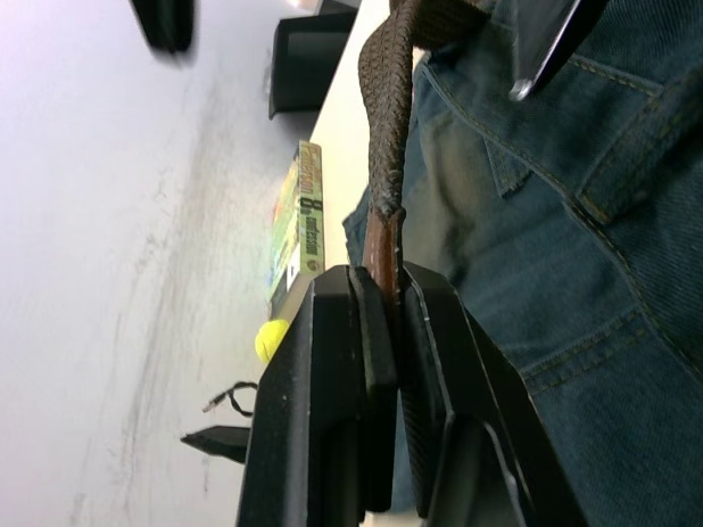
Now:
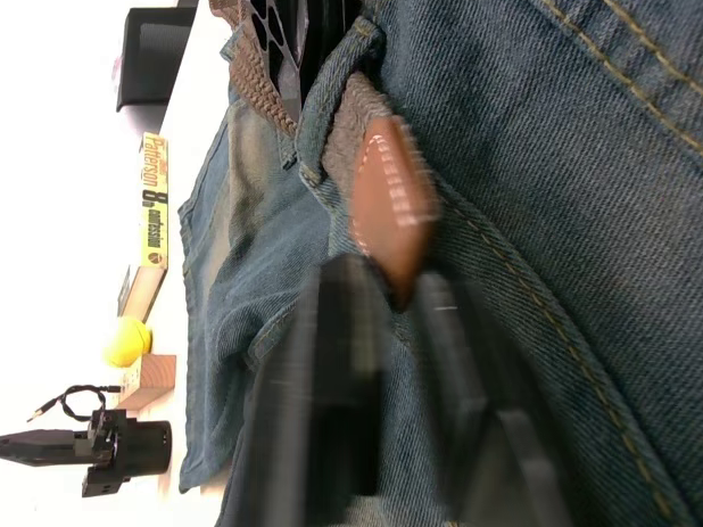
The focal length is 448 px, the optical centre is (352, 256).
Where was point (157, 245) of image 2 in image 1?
[314, 252]
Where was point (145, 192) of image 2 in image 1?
[302, 200]
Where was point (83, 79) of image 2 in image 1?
[240, 89]
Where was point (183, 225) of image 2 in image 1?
[350, 238]
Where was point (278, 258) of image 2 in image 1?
[504, 300]
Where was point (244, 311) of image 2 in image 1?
hidden
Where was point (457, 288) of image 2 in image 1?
on the gripper
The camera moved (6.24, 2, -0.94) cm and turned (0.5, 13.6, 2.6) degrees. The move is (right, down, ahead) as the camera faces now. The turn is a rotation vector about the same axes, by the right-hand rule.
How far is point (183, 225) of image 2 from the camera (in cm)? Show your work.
Same point in image 1: (350, 238)
Lens distortion: small
Without the rotation = (350, 238) rotated by (-0.5, -13.6, -2.6) degrees = (241, 244)
Disparity in x = 241 − 183 = 58 px
Pixels from centre = 241 − 352 = -111 px
Depth = (focal length × move right − pixels from centre × move ahead) / disparity = (448 × 6.24 − (-111) × (-0.94)) / 58 = (2795.52 − 104.34) / 58 = 2691.18 / 58 = 46.4 cm
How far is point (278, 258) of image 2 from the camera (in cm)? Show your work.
Same point in image 1: (504, 300)
Lens distortion: small
Without the rotation = (504, 300) rotated by (-0.5, -13.6, -2.6) degrees = (394, 297)
Disparity in x = 394 − 278 = 116 px
Pixels from centre = 394 − 352 = 42 px
Depth = (focal length × move right − pixels from centre × move ahead) / disparity = (448 × 6.24 − 42 × (-0.94)) / 116 = (2795.52 − (-39.48)) / 116 = 2835 / 116 = 24.4 cm
